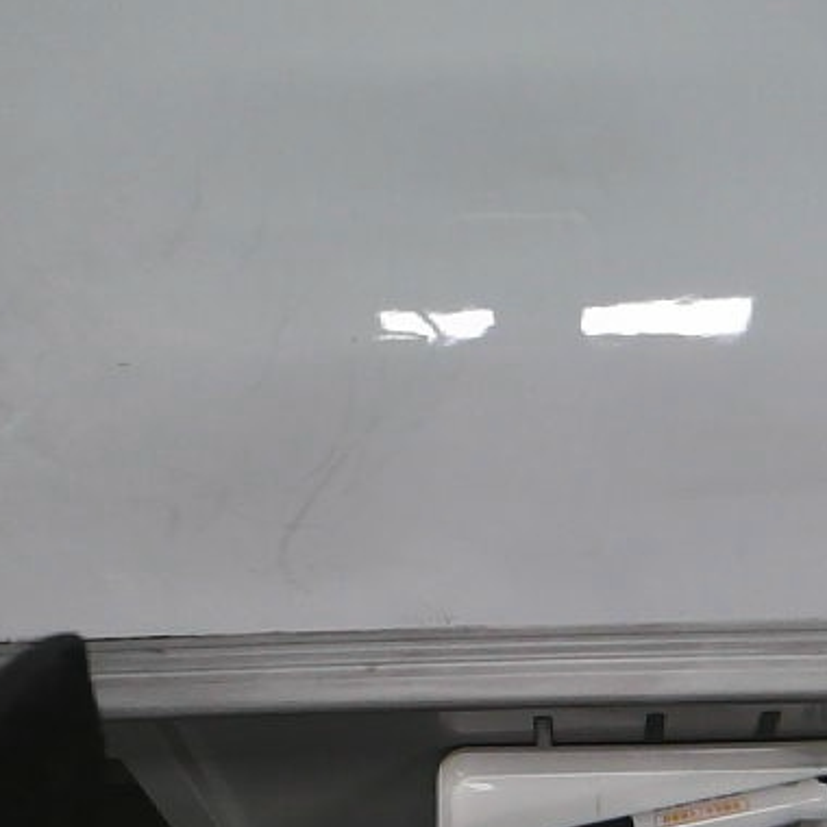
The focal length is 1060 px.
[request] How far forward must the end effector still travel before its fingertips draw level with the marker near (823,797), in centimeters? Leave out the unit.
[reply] 21
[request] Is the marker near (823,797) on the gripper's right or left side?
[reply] right
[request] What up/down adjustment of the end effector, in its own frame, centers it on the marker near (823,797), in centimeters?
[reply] down by 19
